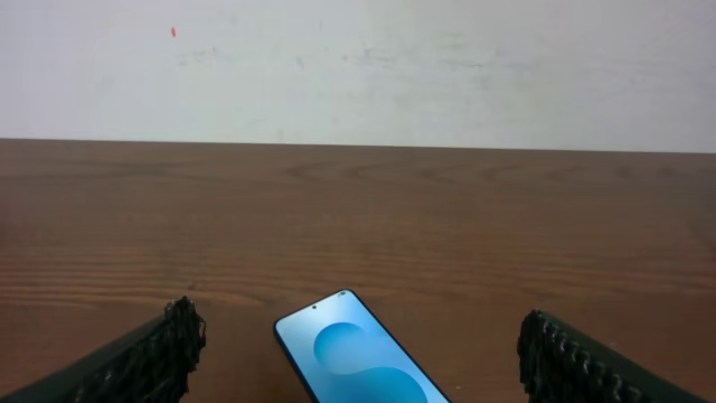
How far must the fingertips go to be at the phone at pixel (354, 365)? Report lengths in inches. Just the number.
7.4

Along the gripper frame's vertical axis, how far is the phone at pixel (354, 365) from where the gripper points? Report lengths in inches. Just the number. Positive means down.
5.9

